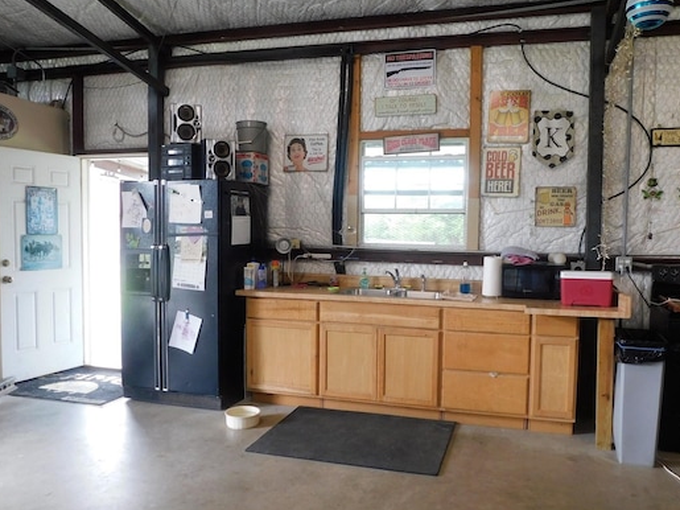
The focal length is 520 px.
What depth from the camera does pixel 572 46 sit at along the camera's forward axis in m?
3.88

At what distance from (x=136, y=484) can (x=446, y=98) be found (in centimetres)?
349

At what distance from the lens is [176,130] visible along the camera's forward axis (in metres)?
4.64

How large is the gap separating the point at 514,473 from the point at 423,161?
8.15ft

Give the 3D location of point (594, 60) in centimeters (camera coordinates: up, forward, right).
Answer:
(143, 369, 188)

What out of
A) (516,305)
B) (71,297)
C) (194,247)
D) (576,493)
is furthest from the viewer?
(71,297)

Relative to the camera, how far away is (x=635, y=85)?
12.4 ft

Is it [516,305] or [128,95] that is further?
[128,95]

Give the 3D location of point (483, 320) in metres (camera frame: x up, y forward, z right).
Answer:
(-0.46, 3.56, 1.01)

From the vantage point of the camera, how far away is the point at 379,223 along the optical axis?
175 inches

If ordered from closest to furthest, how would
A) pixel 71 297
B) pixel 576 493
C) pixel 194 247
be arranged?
pixel 576 493 → pixel 194 247 → pixel 71 297

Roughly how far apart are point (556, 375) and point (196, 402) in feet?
9.01

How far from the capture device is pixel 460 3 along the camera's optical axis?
13.1 ft

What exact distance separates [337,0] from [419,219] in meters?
1.85

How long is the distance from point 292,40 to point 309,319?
8.14ft

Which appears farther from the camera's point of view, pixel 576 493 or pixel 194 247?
pixel 194 247

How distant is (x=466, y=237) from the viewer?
13.7 ft

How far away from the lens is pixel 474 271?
13.6 feet

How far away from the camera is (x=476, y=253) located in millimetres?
4110

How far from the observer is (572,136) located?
3.89 metres

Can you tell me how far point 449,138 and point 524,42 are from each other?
921mm

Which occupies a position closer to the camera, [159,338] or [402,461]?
[402,461]

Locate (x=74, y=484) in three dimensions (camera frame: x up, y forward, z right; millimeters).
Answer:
(-1272, 2946, -1467)
